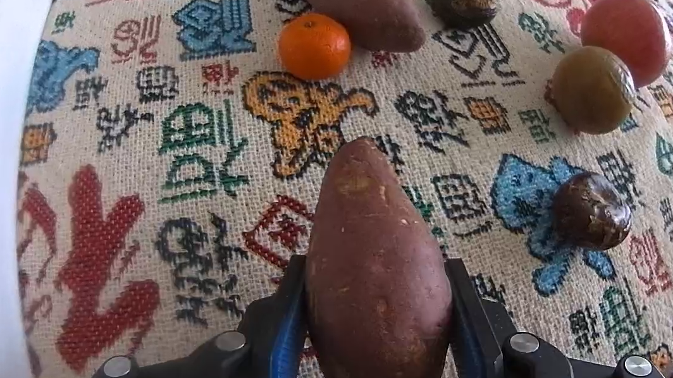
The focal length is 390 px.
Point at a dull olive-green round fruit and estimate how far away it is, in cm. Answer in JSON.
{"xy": [592, 90], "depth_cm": 17.8}
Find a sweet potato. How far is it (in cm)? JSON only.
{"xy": [377, 286], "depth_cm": 9.2}
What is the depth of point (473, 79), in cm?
20.7
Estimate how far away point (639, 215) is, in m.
0.190
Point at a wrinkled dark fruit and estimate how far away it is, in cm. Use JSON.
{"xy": [592, 212], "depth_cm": 15.0}
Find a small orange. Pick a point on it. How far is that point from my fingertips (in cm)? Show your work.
Where the fingertips would meet: pixel (373, 268), depth ~ 13.1 cm
Small orange: pixel (314, 44), depth ~ 16.7 cm
Forward = object depth - fingertip depth = 16.7 - 13.1 = 3.6 cm
Right of the fingertips ~ -2.6 cm
Down from the fingertips ~ -9.0 cm
Distance = sqrt(forward**2 + right**2 + down**2) = sqrt(3.6**2 + (-2.6)**2 + (-9.0)**2) = 10.0 cm
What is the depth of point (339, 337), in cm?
8.8
